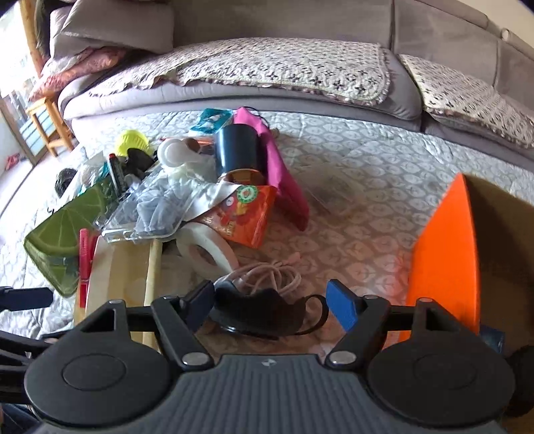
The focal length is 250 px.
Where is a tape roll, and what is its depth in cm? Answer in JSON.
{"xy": [207, 250], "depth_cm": 19.1}
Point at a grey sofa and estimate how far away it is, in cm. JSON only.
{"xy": [289, 21], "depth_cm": 97.5}
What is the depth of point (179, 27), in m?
1.047
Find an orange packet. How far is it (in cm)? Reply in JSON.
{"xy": [247, 217], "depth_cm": 17.9}
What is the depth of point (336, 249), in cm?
23.0
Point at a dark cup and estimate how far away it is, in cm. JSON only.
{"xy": [239, 154], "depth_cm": 20.5}
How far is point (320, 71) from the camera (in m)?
0.645
